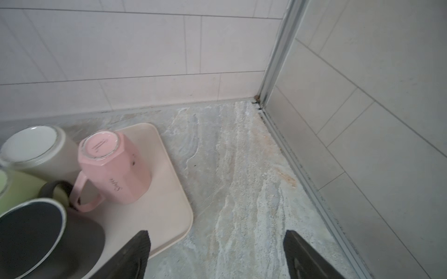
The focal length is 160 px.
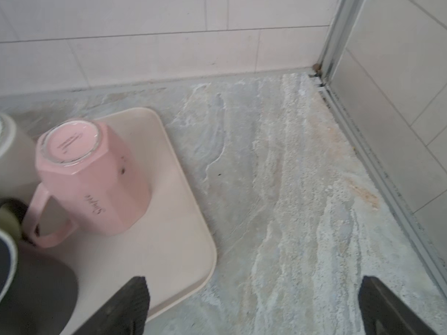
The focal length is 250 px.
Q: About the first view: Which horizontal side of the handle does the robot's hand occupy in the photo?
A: Right.
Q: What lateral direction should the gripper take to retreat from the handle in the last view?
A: Right.
